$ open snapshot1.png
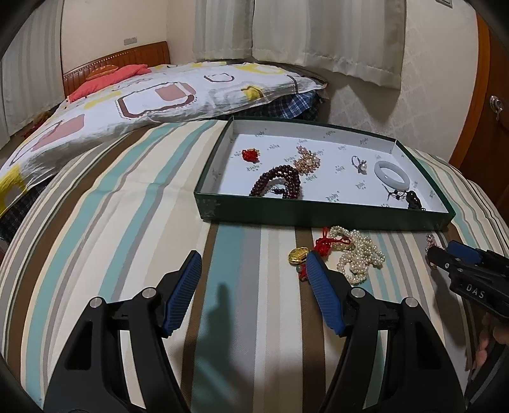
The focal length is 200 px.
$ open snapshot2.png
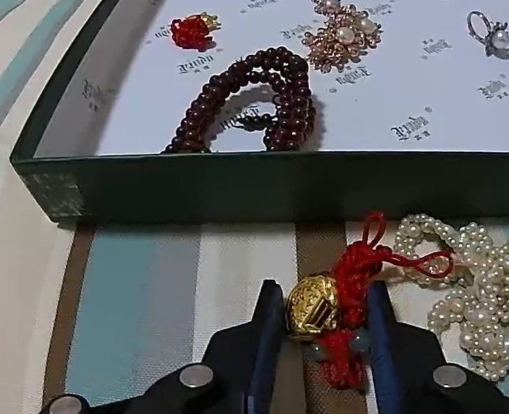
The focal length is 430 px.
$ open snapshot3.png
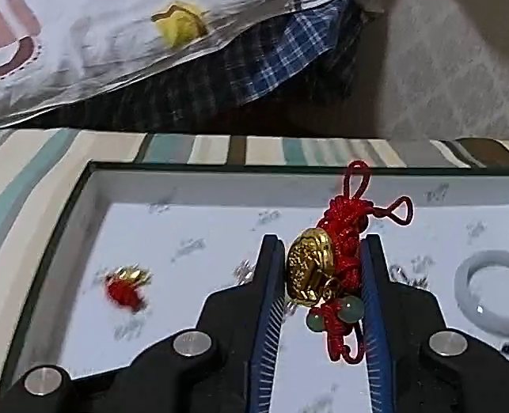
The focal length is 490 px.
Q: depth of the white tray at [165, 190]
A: 33.8 centimetres
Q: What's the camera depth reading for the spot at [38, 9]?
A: 60.4 centimetres
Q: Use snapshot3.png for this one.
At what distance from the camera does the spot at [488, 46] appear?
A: 80.4 centimetres
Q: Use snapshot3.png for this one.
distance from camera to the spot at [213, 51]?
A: 75.4 centimetres
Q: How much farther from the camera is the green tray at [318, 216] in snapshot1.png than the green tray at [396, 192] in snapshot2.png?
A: 4.4 centimetres
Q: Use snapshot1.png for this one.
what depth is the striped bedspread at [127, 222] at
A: 18.1 centimetres
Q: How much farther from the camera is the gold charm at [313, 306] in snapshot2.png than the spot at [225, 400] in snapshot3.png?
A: 4.8 centimetres
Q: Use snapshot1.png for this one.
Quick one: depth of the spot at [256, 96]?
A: 63.6 centimetres
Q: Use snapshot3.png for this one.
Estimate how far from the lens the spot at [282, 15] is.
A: 78.1 centimetres
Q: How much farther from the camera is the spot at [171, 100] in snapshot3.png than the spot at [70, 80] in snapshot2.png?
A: 57.8 centimetres
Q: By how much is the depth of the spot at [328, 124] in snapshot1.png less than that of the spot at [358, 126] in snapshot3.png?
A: 81.1 centimetres
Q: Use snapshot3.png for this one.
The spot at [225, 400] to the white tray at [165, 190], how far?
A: 27.5 centimetres
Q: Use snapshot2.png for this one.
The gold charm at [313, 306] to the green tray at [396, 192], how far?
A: 4.4 centimetres
